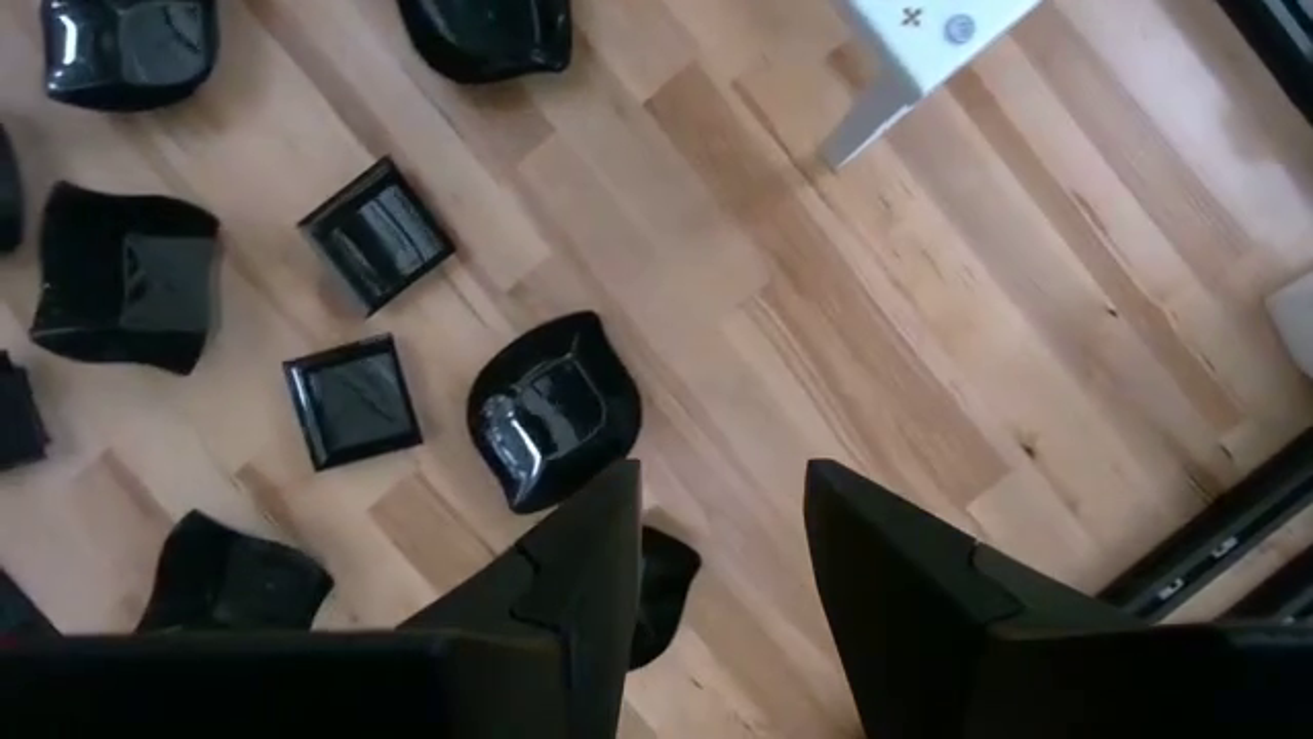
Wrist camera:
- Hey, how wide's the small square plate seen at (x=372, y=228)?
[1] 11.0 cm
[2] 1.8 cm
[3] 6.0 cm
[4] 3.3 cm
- 3
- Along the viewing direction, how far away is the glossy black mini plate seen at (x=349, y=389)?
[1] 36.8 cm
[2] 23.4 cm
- 1
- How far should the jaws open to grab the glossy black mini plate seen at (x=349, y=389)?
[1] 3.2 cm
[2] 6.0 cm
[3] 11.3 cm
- 2
